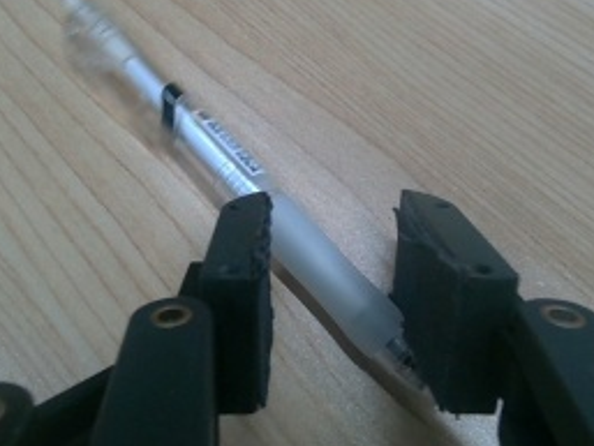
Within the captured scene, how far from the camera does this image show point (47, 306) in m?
0.11

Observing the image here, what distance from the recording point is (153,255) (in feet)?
0.39

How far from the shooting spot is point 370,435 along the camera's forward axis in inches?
3.93

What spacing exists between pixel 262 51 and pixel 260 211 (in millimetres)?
64

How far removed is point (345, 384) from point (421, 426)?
1.7 centimetres

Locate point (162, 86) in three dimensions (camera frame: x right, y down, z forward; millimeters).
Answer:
(-36, -37, 134)

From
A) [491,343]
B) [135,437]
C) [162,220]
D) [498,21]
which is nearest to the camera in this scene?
[135,437]

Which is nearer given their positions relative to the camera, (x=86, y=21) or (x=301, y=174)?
(x=301, y=174)

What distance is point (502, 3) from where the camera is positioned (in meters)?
0.14

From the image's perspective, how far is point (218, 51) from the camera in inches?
5.61

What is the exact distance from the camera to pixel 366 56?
139mm

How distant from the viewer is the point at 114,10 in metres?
0.15

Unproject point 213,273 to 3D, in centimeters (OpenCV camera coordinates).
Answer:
(-1.2, 0.7, 7.1)

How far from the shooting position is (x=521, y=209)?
11.8cm

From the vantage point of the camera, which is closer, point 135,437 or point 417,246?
point 135,437

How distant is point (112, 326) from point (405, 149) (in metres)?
0.08
